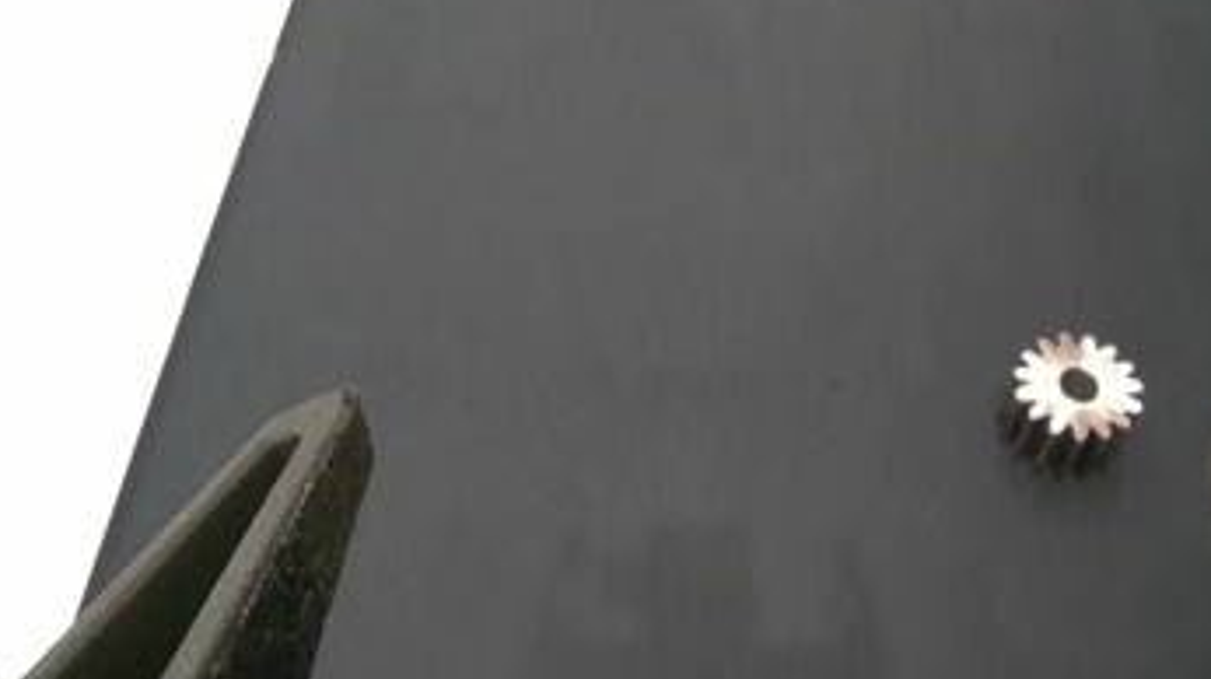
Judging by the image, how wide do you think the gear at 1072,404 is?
about 4.6 cm
